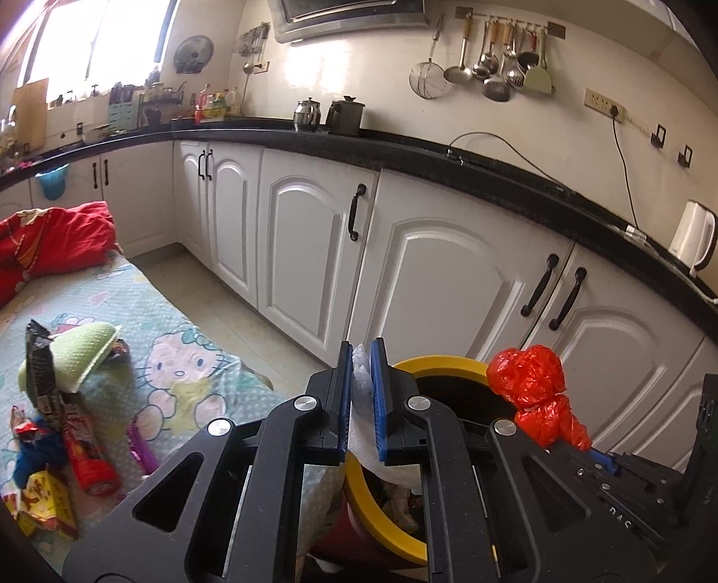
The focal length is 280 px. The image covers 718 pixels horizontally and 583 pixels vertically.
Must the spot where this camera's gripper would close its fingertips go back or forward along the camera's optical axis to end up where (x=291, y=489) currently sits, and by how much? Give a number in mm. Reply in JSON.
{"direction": "back", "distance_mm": 84}

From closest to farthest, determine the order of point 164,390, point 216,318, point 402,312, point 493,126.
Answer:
1. point 164,390
2. point 402,312
3. point 493,126
4. point 216,318

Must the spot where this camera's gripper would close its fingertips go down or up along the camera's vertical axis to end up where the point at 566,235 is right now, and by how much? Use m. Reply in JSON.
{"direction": "up", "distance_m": 0.116}

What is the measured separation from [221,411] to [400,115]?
1.143 meters

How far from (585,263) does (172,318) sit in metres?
0.590

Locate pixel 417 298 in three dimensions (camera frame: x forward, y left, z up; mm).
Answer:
(572, -123, -27)

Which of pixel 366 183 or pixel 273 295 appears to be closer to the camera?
pixel 366 183

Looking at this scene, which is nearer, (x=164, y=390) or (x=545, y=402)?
(x=545, y=402)

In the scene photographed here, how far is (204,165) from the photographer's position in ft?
2.989

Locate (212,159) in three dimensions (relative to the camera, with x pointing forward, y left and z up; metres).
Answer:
(0.877, 0.560, 0.484)

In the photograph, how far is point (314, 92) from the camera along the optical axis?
3.718 ft

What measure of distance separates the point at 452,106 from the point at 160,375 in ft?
3.666

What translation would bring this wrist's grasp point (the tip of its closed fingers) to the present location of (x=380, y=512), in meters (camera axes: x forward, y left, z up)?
(0.041, -0.018, -0.154)

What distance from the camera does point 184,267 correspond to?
50.58 inches

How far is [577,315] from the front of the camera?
375 millimetres

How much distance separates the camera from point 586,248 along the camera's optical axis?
13.16 inches

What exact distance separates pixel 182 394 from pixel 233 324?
93.9 centimetres

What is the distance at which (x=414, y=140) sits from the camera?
3.155 ft

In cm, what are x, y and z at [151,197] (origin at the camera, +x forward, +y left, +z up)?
(108.7, 107.0, 45.6)

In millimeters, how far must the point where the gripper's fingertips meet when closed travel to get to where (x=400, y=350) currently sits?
541

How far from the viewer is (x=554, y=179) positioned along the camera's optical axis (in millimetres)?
721

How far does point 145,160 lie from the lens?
3.151ft

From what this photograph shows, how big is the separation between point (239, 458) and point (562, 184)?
1053 millimetres

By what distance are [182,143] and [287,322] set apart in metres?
1.001

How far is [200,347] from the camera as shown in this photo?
0.739 feet

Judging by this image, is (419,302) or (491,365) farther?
(419,302)

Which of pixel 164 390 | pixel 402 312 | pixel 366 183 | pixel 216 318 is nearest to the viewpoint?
pixel 164 390
